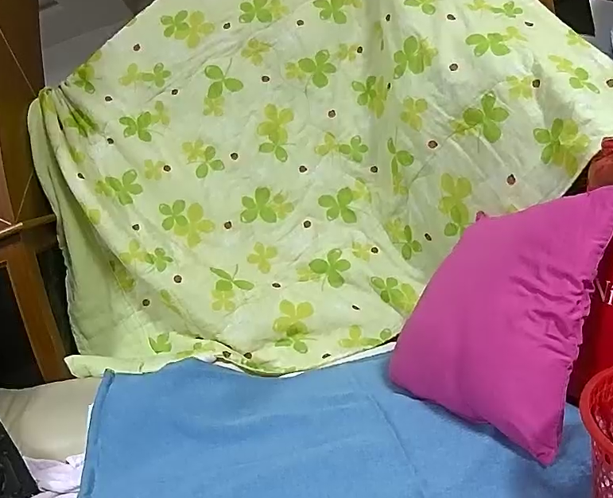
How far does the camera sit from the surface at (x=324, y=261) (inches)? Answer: Roughly 47.1 in.
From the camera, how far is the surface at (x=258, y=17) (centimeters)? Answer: About 120.3 cm from the camera.
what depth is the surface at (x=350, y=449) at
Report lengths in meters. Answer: Its depth is about 0.660 m.
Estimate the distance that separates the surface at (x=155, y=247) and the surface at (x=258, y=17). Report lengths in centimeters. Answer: The distance is about 65.4 cm.
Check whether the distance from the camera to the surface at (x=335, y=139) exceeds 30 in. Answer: Yes.
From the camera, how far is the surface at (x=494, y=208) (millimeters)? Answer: The depth is 938 mm.
